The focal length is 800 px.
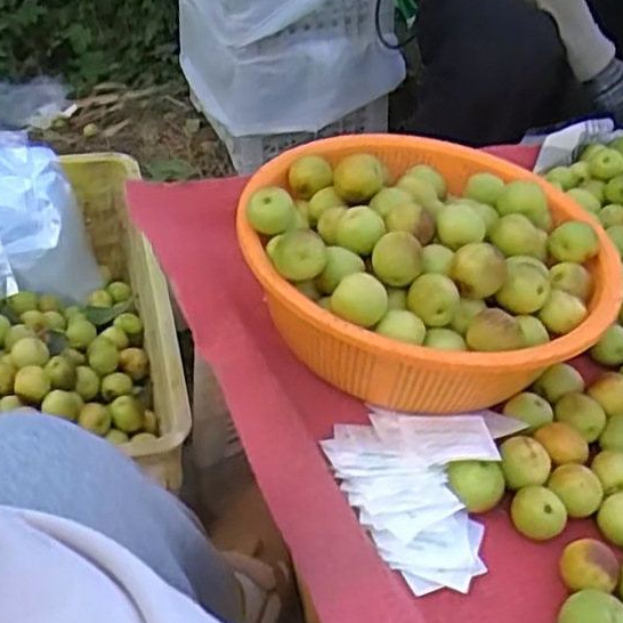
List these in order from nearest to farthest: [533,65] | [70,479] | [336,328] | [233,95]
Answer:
[70,479] → [336,328] → [533,65] → [233,95]

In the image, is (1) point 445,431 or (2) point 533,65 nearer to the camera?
(1) point 445,431

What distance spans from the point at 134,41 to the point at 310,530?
193.4cm

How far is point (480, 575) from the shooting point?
0.485m

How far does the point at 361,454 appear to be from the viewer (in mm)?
511

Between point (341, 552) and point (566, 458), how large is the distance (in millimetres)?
179

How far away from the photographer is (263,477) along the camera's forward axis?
479 mm

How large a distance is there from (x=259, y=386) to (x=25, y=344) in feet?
1.137

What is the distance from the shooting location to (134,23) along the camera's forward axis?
2.101 meters

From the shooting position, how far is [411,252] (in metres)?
0.527

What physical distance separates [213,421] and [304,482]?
1.304 feet

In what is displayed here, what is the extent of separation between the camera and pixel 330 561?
0.441 meters

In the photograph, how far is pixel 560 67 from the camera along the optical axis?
3.021 feet

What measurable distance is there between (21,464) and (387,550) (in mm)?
221

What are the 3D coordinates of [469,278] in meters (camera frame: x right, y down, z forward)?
(0.100, -0.021, 0.520)

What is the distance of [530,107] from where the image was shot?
94.7cm

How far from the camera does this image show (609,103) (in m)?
1.151

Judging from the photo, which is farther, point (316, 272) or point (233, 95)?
point (233, 95)

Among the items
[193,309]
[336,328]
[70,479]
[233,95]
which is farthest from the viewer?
[233,95]

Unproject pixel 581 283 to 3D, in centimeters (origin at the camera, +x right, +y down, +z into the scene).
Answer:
(19.1, -2.1, 58.6)

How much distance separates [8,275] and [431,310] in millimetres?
488

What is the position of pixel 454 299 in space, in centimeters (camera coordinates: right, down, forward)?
(9.1, -0.8, 51.9)

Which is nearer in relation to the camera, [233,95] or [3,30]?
[233,95]
